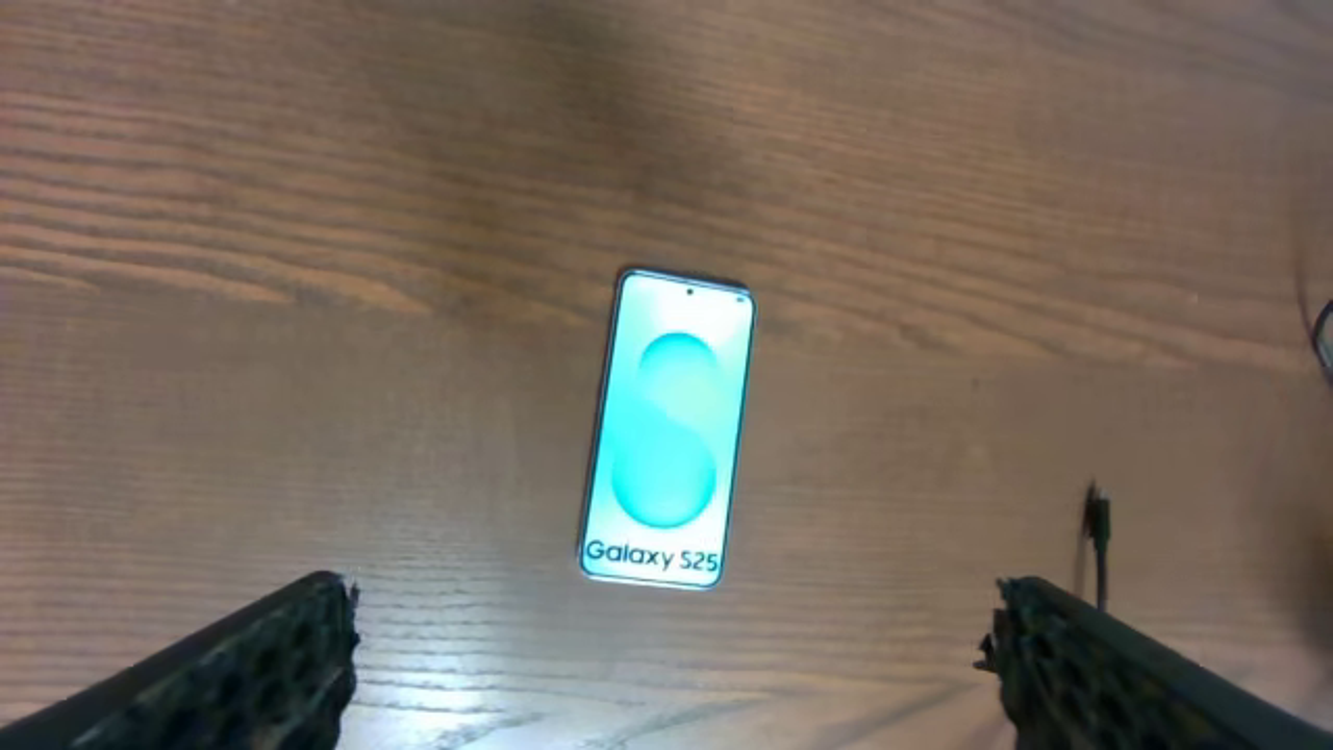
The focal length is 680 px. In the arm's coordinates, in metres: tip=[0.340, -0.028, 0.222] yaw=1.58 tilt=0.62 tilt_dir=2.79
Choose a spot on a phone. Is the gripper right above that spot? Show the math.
Phone: pixel (682, 315)
Where the gripper would land: (547, 501)
Gap right in the picture ≈ 0.062 m
Gap up in the picture ≈ 0.089 m
Picture right, in the arm's axes = (cos(yaw), sin(yaw)) = (cos(1.58), sin(1.58)) = (-0.009, 1.000)
Picture up, in the arm's axes = (-sin(yaw), cos(yaw)) = (-1.000, -0.009)
Move = gap right * picture right + gap up * picture up = 0.062 * (-0.009, 1.000) + 0.089 * (-1.000, -0.009) = (-0.090, 0.061) m
Target = tip + move = (0.340, -0.028) + (-0.090, 0.061) = (0.250, 0.033) m
Distance to move = sqrt((-0.090)^2 + 0.061^2) = 0.109 m
Lined up (within 0.02 m)? 0.109 >= 0.02, so no
